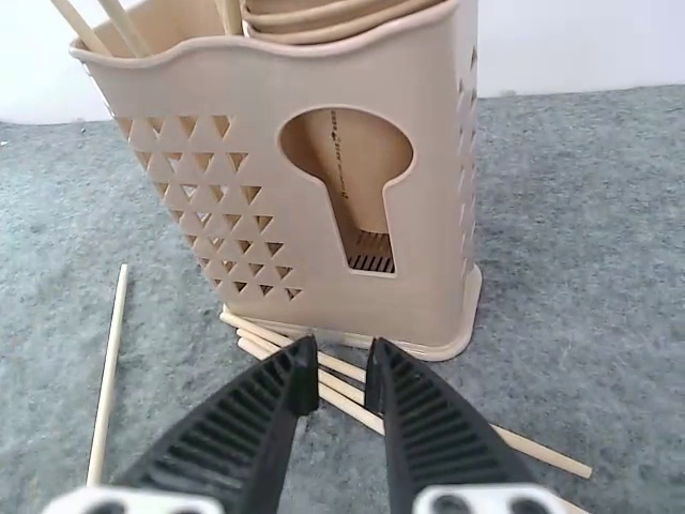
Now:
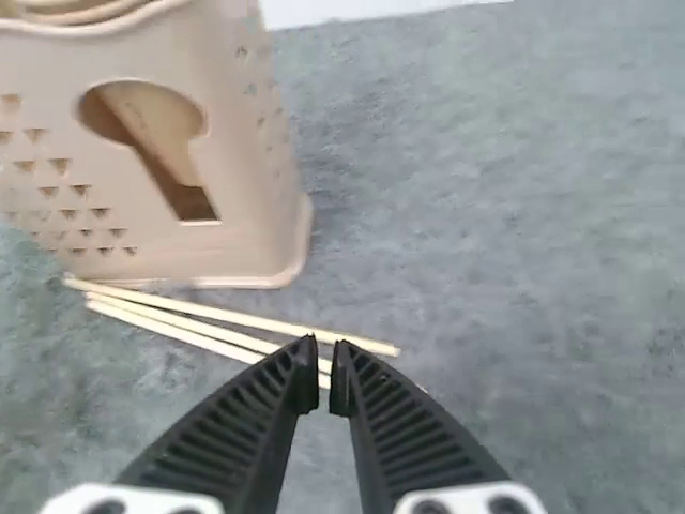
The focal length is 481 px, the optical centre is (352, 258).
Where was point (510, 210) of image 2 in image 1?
out of view
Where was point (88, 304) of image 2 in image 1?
[237, 342]
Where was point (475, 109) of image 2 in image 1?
[683, 194]
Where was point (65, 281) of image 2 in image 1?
[220, 314]
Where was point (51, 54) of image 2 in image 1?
[278, 76]
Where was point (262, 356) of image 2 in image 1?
hidden
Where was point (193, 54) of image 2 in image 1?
[420, 86]
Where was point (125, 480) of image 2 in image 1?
on the gripper
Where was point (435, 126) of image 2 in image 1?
[632, 207]
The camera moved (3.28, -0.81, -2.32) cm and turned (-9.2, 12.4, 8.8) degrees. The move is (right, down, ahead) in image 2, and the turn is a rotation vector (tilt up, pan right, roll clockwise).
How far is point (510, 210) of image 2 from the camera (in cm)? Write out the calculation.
Same point in image 1: out of view, so can't triangulate
Depth by eye ≈ 26.4 cm
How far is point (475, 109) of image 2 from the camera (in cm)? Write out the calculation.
Same point in image 1: (683, 194)
Lens distortion: small
With the camera's turn undone = (683, 194) rotated by (9.2, -12.4, -8.8) degrees = (540, 85)
Disparity in x = 540 - 475 = 65 px
Pixels from centre = 540 - 352 = 188 px
Depth = (focal length * move right - pixels from centre * move ahead) / disparity = (481 * 3.28 - 188 * (-2.32)) / 65 = (1577.68 - (-436.16)) / 65 = 2013.84 / 65 = 31.0 cm
